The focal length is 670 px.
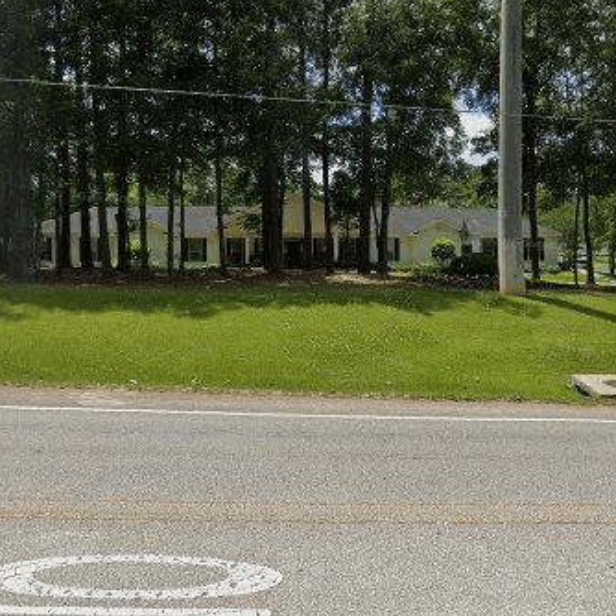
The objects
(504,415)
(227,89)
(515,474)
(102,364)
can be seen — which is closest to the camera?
(515,474)

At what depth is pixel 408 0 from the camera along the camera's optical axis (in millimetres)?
23864

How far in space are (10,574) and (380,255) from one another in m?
24.9

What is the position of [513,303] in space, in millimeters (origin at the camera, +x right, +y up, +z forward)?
(5536, 144, 17482)

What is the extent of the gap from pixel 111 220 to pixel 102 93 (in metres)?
30.6

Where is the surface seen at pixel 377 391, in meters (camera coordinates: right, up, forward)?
(1.20, -1.39, 11.38)

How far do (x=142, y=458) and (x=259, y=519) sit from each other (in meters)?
2.20

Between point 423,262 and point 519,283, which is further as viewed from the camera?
point 423,262

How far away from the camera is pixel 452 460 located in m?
7.35

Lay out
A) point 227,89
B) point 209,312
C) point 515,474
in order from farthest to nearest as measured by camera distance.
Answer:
point 227,89 → point 209,312 → point 515,474

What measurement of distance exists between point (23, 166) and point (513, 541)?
78.8 feet

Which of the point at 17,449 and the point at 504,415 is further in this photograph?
the point at 504,415

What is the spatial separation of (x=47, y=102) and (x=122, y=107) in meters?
2.46

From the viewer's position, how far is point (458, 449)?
7.81 m

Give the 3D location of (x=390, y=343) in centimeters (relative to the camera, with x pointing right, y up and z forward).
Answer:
(178, -73, 1417)

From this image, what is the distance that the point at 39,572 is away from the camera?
4.67 m

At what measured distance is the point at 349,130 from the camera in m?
26.0

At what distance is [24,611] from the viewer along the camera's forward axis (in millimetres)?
4183

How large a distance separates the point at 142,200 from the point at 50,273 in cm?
494

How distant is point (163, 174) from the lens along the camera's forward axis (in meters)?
25.4

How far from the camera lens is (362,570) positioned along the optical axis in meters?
4.66

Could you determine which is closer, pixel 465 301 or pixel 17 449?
pixel 17 449

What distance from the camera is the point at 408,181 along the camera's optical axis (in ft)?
102
